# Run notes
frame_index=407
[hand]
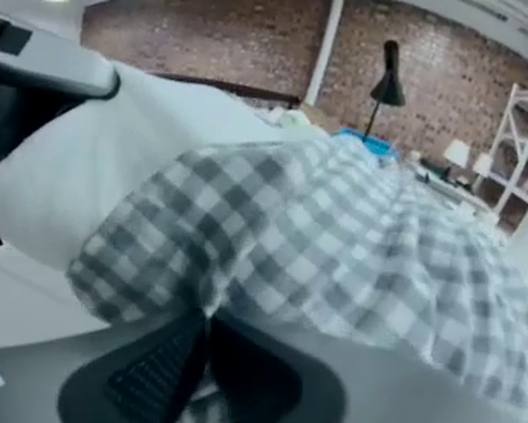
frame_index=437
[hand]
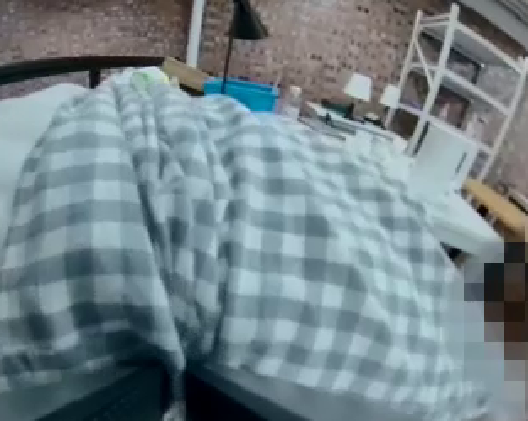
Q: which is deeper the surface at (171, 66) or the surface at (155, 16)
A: surface at (155, 16)
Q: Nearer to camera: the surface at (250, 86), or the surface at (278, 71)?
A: surface at (250, 86)
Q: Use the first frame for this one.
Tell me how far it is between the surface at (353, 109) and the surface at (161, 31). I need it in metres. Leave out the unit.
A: 3.3
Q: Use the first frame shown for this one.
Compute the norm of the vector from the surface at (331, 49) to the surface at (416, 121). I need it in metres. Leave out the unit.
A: 1.3
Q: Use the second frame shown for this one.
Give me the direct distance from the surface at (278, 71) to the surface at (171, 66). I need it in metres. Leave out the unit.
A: 1.9
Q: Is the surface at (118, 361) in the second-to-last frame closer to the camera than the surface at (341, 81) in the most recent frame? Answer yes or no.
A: Yes.
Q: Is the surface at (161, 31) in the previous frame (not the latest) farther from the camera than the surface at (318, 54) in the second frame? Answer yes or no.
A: Yes.
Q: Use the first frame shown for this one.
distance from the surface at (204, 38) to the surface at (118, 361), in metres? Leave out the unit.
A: 3.9
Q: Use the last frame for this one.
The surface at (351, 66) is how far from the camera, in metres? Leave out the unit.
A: 2.6
